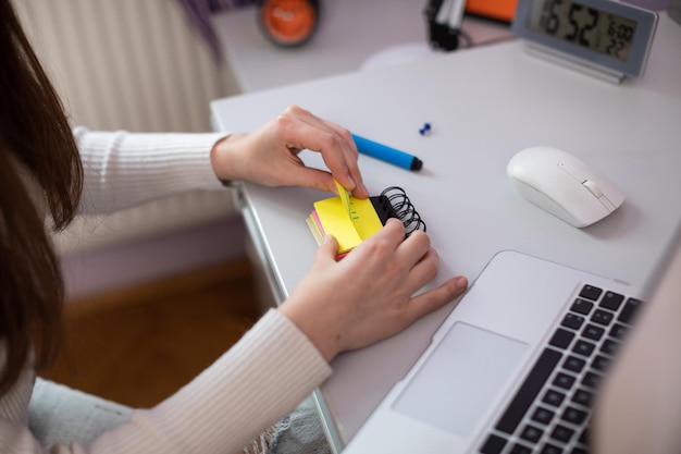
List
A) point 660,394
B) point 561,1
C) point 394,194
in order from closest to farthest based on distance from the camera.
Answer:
point 660,394 → point 394,194 → point 561,1

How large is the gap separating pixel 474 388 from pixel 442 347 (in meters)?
0.05

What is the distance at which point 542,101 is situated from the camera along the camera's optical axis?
90cm

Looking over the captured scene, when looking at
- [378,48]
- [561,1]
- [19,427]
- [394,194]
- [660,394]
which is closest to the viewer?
[660,394]

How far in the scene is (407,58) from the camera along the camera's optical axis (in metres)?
1.15

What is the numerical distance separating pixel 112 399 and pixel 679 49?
128cm

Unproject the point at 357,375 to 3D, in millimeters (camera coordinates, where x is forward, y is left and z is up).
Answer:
(604, -14, -125)

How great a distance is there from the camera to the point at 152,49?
1.43 meters

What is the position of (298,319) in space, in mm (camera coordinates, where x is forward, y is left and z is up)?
(629, 37, -81)

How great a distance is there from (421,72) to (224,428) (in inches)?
22.1

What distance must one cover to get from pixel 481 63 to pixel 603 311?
47 cm

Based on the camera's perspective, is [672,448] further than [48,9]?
No

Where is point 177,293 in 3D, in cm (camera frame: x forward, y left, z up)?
(178, 40, -16)

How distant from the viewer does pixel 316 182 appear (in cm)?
77

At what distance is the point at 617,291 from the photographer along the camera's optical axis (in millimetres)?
631

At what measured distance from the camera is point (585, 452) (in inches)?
20.2

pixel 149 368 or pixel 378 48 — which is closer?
pixel 378 48

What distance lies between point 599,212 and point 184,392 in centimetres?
43

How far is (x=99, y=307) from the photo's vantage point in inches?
68.0

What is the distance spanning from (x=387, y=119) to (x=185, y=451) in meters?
0.47

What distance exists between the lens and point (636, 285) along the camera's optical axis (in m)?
0.64

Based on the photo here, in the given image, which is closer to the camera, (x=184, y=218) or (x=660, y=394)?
(x=660, y=394)

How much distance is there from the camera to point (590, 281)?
65cm
